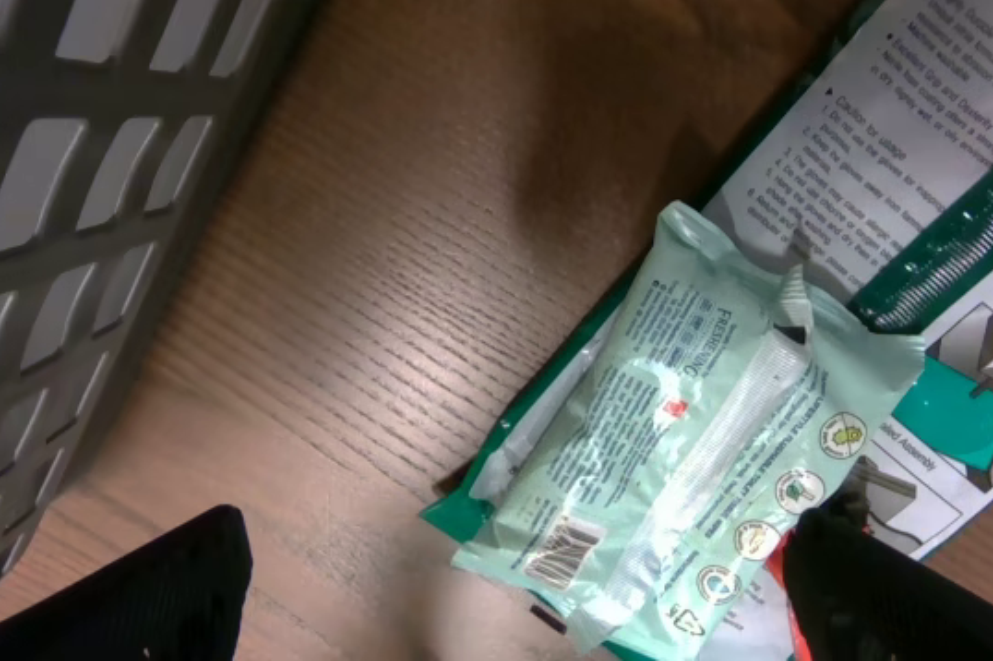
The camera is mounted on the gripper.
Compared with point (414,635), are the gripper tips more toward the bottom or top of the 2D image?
top
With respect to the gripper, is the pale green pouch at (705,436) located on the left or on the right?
right
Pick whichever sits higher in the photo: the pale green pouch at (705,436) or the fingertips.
the pale green pouch at (705,436)
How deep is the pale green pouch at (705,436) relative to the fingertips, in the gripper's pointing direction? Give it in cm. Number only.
6.5
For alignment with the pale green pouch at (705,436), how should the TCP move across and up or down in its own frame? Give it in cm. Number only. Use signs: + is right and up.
[5.4, -2.7]
